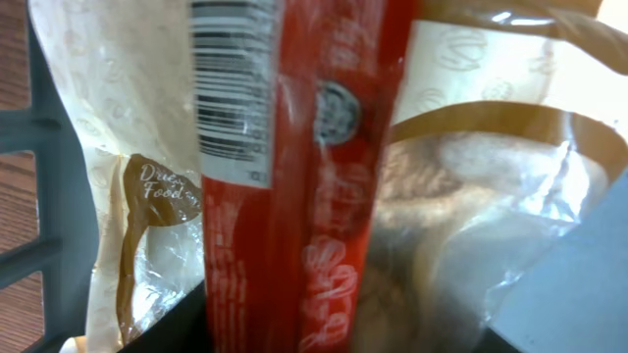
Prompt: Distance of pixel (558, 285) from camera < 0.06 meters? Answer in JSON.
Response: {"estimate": false}

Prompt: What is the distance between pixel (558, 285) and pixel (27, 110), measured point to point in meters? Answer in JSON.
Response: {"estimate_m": 0.150}

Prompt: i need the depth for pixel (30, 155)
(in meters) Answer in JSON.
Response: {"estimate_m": 0.076}

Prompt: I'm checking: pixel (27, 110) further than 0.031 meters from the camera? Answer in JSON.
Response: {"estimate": true}

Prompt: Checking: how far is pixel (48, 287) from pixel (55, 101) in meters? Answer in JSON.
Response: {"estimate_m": 0.052}

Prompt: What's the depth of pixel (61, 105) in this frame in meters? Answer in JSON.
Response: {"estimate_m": 0.079}

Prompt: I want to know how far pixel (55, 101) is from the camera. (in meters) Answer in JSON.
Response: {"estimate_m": 0.078}

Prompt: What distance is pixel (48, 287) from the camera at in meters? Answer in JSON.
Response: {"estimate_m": 0.088}

